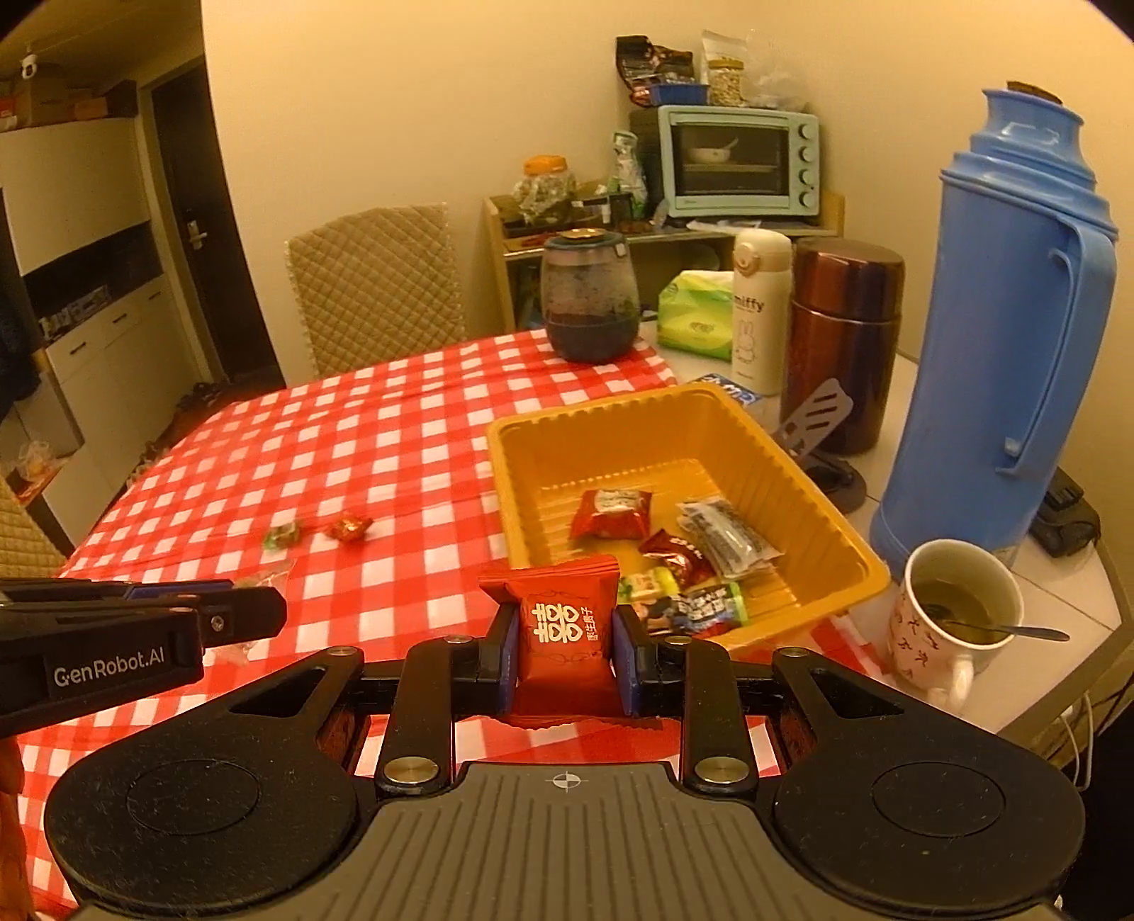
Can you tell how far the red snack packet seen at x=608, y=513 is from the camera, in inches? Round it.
16 in.
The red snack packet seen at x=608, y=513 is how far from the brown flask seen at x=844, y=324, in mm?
266 mm.
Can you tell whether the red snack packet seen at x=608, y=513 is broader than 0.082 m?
No.
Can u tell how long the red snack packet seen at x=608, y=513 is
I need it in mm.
57 mm.
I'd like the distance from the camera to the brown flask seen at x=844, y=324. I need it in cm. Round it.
40 cm.
